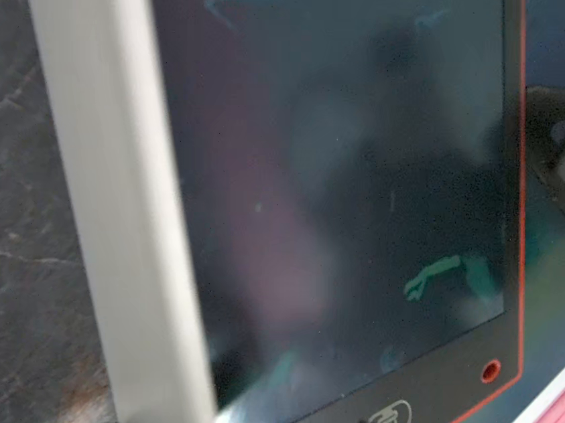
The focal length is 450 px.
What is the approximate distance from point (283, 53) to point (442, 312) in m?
0.084

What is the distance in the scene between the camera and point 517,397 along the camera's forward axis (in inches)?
6.80

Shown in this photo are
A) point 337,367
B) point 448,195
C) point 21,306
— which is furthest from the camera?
point 448,195

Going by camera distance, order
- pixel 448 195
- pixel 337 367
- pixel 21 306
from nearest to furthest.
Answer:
pixel 21 306
pixel 337 367
pixel 448 195

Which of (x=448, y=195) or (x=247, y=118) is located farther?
(x=448, y=195)

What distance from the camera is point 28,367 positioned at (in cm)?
9.2

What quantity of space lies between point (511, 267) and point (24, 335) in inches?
5.77

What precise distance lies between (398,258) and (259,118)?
5.4 cm

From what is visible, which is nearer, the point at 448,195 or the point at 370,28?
the point at 370,28

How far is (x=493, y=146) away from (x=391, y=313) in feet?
0.184

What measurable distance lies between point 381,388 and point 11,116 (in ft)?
0.365

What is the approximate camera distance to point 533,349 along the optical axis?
0.571 ft

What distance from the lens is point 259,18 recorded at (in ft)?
0.316

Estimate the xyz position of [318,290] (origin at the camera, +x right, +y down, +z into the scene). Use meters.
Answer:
(0.008, 0.018, 0.109)

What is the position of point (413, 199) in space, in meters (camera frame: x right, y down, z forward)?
(0.035, -0.002, 0.128)

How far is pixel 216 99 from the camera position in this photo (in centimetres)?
9.6

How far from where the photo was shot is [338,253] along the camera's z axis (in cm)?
11.2

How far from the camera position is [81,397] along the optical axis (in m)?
0.098

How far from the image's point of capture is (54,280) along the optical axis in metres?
0.096

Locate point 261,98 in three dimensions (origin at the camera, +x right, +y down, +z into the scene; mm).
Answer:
(-5, -22, 98)

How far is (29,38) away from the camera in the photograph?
0.316 feet

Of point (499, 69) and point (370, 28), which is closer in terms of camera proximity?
point (370, 28)

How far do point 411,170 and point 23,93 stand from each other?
3.80 inches
